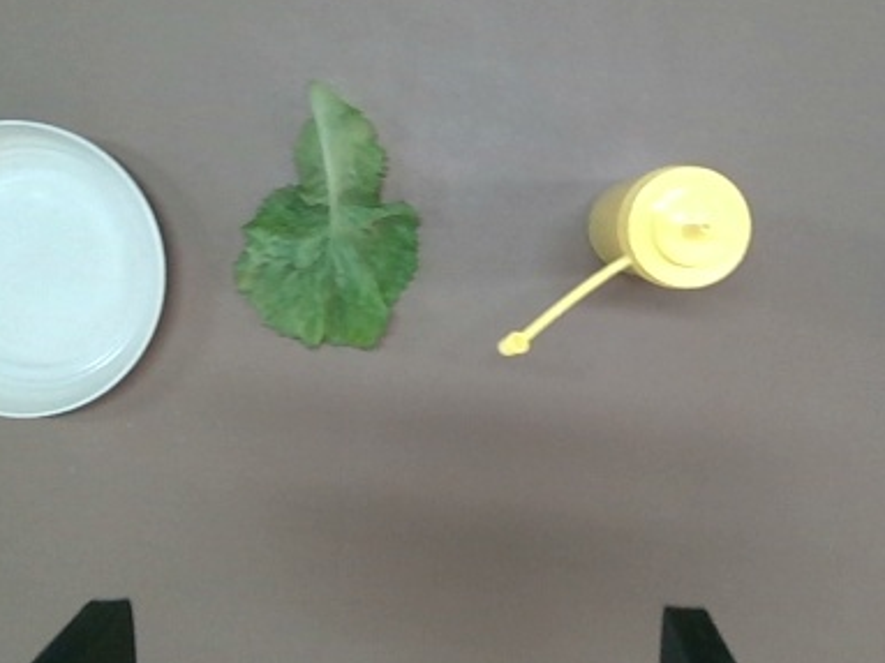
Going by the hand-eye camera, the hand must shift toward the green lettuce leaf up.
Compared with the fingertips, the green lettuce leaf sits off to the side by eight centimetres to the left.
Moving straight along its axis, the tool tip reaches the level of the green lettuce leaf after forty-four centimetres.
